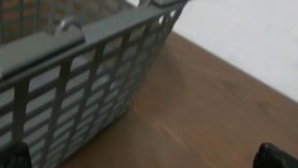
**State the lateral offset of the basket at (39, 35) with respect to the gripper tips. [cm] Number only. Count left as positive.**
5.3

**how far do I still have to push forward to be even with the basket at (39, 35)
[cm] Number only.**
6.4

